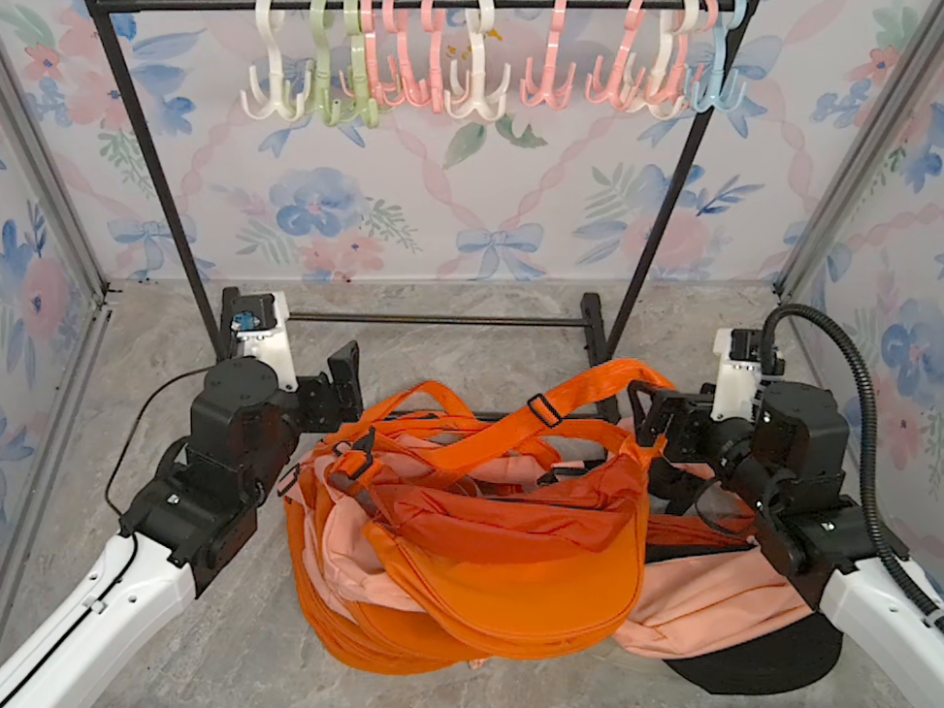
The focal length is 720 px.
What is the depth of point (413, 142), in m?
1.074
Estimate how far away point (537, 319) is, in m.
1.189
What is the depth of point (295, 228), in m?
1.186
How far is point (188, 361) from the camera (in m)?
1.137
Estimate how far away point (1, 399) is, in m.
0.985
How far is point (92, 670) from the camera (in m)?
0.460
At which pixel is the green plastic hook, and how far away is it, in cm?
(323, 1), 66.5 cm
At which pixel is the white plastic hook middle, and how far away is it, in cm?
(479, 5), 66.6 cm
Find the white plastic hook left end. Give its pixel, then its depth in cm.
(284, 98), 73.5 cm
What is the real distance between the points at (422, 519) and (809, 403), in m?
0.368
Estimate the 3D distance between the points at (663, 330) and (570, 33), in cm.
49.3
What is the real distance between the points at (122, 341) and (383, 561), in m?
0.645
